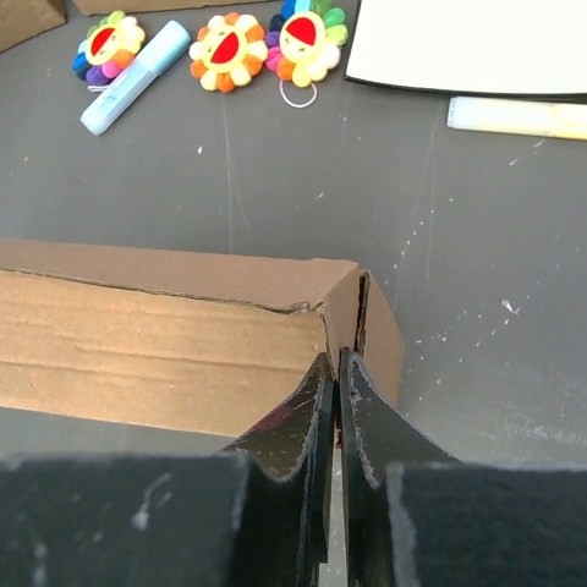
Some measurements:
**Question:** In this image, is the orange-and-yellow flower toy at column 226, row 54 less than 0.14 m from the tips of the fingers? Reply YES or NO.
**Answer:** NO.

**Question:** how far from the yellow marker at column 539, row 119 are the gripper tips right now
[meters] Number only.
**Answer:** 0.271

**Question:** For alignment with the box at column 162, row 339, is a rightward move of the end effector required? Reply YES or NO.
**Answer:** NO.

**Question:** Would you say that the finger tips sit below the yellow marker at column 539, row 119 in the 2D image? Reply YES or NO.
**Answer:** YES.

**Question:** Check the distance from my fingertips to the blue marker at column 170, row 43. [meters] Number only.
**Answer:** 0.373

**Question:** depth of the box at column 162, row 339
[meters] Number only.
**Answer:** 0.168

